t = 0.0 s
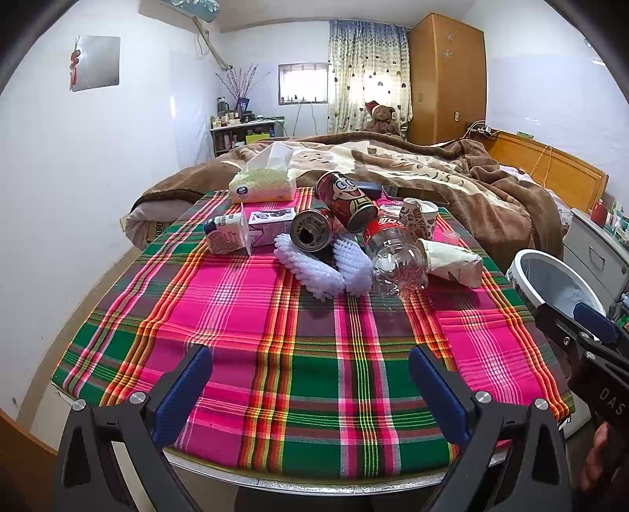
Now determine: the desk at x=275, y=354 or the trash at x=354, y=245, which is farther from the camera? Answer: the trash
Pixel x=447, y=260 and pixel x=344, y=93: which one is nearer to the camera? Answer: pixel x=447, y=260
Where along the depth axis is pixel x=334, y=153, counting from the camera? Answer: 4.0 feet
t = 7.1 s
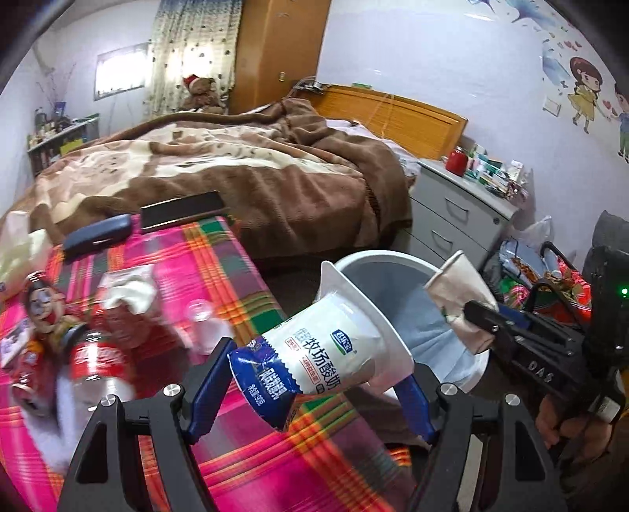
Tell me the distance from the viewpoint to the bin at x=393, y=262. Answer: 1.2 feet
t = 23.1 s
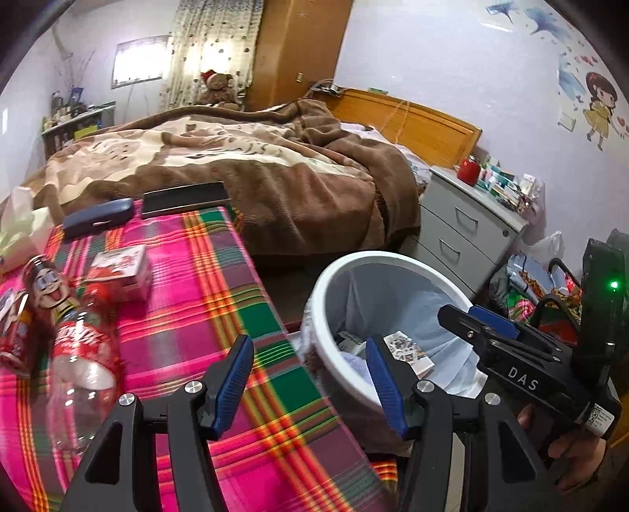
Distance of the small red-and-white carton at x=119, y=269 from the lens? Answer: 0.6 feet
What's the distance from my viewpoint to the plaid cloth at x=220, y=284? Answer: 0.8 feet
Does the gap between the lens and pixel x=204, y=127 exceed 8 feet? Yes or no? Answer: no
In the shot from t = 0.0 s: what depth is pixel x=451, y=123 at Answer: 5.0 feet
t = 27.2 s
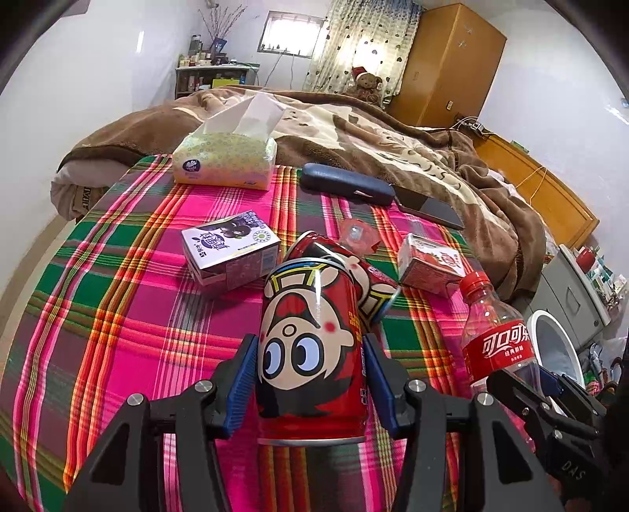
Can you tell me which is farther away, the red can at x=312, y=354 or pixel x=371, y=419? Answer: pixel x=371, y=419
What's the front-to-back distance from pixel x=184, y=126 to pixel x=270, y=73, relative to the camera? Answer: 4.4 feet
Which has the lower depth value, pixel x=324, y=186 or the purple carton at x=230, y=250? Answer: the purple carton at x=230, y=250
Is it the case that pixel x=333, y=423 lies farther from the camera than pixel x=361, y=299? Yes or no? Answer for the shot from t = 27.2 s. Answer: no
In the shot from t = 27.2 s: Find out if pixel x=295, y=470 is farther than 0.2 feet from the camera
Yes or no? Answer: yes
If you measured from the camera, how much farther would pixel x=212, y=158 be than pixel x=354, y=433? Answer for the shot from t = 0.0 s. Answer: 6.6 feet
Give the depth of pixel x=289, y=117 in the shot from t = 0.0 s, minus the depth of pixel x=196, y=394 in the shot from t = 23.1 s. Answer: 7.4 feet
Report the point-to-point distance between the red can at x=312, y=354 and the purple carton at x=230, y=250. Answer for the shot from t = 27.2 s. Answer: 0.4 feet
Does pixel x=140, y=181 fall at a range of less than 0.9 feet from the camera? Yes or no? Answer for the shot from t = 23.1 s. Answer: no
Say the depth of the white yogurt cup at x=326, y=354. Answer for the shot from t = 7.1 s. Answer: 0.3 feet
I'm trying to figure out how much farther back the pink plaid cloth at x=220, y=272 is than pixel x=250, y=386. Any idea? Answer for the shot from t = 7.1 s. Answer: 0.7 feet
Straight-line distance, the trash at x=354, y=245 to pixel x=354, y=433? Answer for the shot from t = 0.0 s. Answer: 0.7 feet
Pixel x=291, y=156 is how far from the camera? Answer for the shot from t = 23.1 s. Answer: 2.2 feet
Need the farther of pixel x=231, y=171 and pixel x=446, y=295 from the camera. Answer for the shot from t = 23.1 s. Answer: pixel x=231, y=171
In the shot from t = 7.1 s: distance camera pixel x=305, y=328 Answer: 0.3 feet
